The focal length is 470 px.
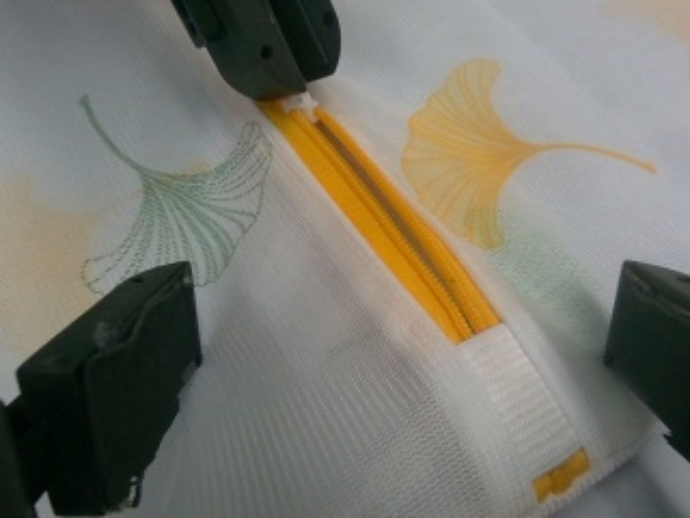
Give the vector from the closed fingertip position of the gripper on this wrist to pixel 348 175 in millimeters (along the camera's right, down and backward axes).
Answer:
(-12, -27, -2)

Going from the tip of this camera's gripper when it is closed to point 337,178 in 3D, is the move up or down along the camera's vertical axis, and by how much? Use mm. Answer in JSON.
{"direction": "up", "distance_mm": 26}

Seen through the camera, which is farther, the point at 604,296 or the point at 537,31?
the point at 537,31

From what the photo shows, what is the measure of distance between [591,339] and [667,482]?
0.028 meters

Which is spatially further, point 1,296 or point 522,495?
point 1,296

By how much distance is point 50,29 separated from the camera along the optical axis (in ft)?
0.472

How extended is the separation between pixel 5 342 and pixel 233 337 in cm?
4.9

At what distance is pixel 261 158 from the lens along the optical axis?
11.9 cm

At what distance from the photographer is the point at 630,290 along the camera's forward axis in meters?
0.078

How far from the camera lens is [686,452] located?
2.80 inches

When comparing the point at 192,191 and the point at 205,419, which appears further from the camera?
the point at 192,191

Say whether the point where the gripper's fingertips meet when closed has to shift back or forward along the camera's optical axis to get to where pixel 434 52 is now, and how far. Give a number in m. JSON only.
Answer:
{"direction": "forward", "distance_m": 0.022}

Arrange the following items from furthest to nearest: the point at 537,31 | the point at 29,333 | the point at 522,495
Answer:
the point at 537,31, the point at 29,333, the point at 522,495

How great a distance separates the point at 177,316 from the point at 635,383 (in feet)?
0.257

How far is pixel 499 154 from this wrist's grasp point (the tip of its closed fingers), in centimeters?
4.3

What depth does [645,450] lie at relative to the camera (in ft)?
0.272

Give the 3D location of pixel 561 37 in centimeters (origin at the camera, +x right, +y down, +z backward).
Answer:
(6.4, -6.5, -13.5)

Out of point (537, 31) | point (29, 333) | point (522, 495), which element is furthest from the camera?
point (537, 31)

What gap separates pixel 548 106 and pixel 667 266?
51 mm

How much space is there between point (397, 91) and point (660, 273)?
8.0 cm

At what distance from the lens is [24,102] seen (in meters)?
0.131

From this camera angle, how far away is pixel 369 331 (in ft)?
0.318

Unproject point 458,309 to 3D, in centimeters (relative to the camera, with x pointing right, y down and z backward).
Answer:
(2.4, 1.1, -9.7)

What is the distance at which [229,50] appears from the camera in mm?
104

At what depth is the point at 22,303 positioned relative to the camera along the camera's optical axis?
10.6 centimetres

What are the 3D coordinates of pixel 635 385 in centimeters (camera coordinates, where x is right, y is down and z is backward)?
(5.1, 2.2, -8.0)
